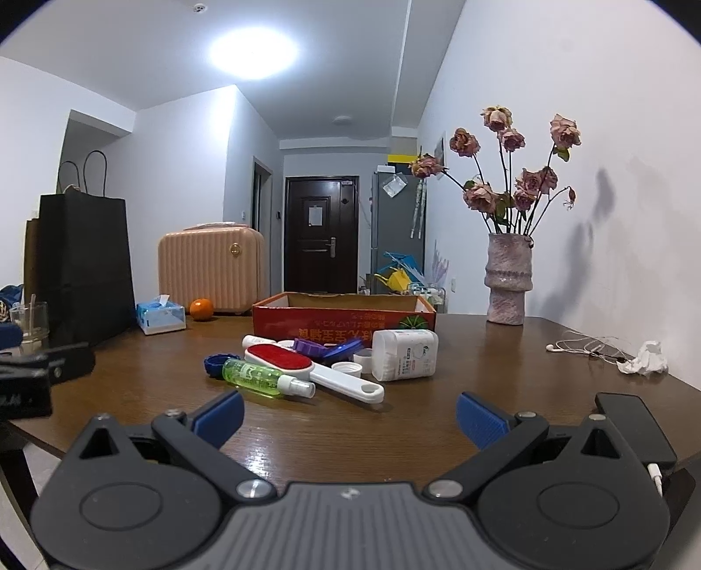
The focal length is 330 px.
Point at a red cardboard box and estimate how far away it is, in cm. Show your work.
Pixel: (344, 313)
Edges: (252, 318), (436, 322)
Size in the image = √((436 − 252)² + (322 − 318)²) = 184 px
Physical size ≈ 32.9 cm
Depth = focal length × physical size / size in the image = 330 × 32.9 / 184 = 59.0 cm
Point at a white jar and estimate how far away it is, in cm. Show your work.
Pixel: (405, 355)
Edges: (371, 355), (437, 355)
Size in the image = 437 − 371 = 66 px
Physical size ≈ 9.1 cm
Depth = focal length × physical size / size in the image = 330 × 9.1 / 66 = 45.5 cm
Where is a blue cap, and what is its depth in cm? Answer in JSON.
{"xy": [216, 364], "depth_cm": 41.9}
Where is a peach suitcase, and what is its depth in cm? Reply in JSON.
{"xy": [212, 274], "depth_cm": 82.4}
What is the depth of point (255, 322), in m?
0.580
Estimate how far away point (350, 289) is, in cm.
523.4
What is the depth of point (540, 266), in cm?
96.3
